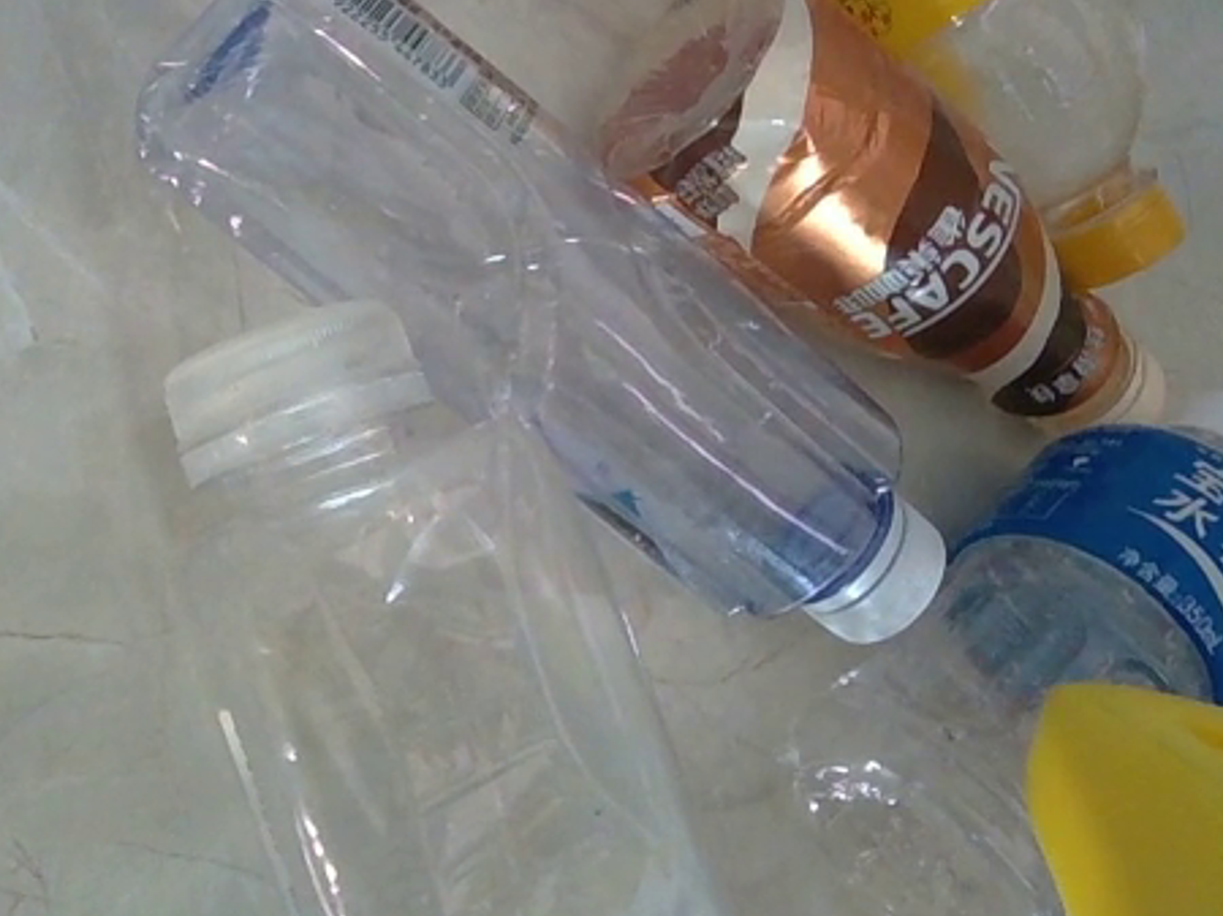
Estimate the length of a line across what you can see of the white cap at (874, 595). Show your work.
Physical size ~ 3.1 cm
Opposite edges: (840, 637), (934, 525)
Size in the image = sqrt((934 - 840)**2 + (637 - 525)**2) = 146 px
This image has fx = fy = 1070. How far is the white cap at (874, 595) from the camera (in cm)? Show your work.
Depth = focal length * physical size / size in the image = 1070 * 3.1 / 146 = 22.7 cm
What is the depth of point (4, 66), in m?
0.208
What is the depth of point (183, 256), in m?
0.214
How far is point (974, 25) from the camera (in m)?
0.245
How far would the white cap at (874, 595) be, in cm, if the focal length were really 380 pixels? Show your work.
Depth = focal length * physical size / size in the image = 380 * 3.1 / 146 = 8.1 cm
